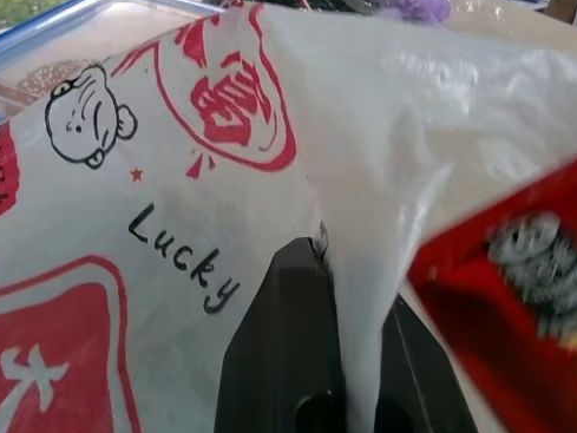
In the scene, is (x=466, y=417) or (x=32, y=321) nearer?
(x=466, y=417)

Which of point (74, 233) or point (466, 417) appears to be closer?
point (466, 417)

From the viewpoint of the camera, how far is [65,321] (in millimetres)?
118

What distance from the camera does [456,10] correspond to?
520mm

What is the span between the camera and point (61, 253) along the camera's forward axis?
0.127m

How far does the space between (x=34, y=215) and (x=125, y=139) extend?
0.112 feet

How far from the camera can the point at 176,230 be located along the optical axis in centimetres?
12.2

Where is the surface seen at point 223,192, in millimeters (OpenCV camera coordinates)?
(-17, -6, 120)

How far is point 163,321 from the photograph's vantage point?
113 mm

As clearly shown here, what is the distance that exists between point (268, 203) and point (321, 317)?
0.053 meters

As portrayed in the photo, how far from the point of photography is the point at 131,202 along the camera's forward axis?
128 mm

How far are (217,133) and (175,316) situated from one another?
5.0 centimetres

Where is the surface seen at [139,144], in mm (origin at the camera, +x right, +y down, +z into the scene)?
(-43, -21, 132)

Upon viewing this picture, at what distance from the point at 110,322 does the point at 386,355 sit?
0.079 meters

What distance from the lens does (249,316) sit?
0.069 m

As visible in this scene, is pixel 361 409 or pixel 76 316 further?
pixel 76 316

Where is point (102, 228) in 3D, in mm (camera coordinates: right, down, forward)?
(-52, 3, 128)

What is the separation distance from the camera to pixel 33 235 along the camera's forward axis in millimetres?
129

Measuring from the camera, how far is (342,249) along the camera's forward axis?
75 mm

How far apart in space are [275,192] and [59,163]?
0.070 meters

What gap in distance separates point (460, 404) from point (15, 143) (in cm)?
14.7
